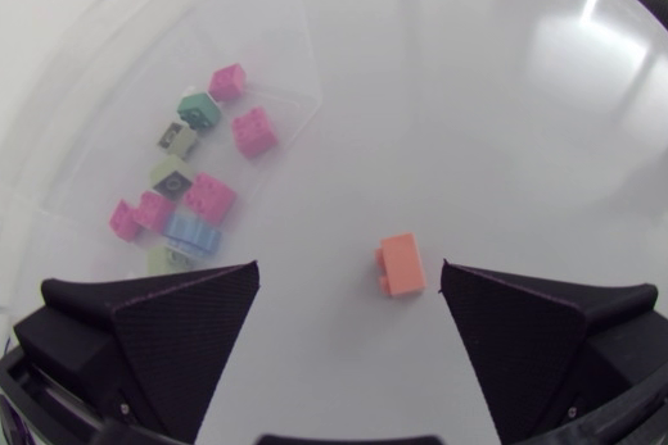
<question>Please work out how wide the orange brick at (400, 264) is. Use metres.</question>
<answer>0.022 metres.</answer>
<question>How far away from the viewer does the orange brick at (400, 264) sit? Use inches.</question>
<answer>5.9 inches.</answer>
